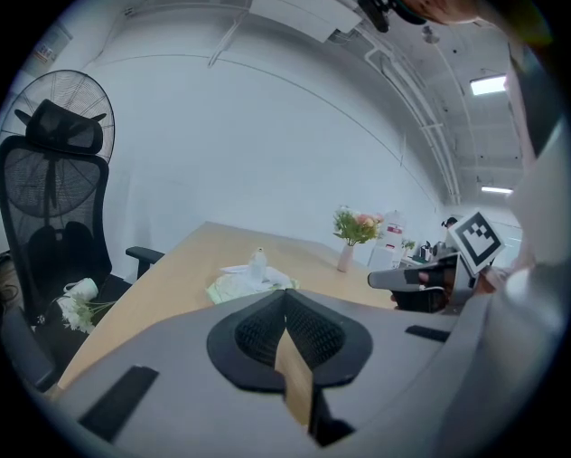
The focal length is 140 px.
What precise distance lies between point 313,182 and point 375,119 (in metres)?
1.395

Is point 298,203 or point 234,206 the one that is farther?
point 298,203

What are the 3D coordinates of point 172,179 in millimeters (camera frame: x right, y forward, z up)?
(-778, 743, 334)

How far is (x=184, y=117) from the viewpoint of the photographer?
0.667 meters

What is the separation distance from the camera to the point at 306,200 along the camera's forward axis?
1.121 metres

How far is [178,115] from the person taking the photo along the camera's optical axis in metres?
0.645

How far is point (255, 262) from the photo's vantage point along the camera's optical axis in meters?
0.232

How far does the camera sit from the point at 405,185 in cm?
170.9

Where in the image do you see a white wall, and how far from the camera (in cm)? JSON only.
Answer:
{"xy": [267, 150], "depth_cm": 93.5}

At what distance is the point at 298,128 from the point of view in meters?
0.979

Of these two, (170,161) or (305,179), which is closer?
(170,161)

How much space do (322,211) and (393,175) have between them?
136.2cm

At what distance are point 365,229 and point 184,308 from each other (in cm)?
61.7

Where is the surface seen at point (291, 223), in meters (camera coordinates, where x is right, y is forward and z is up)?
(0.048, 1.108, 0.048)

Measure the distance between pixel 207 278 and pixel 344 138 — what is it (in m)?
1.548

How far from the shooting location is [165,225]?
781 mm

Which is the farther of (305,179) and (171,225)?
(305,179)

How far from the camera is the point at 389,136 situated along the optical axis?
4.665ft
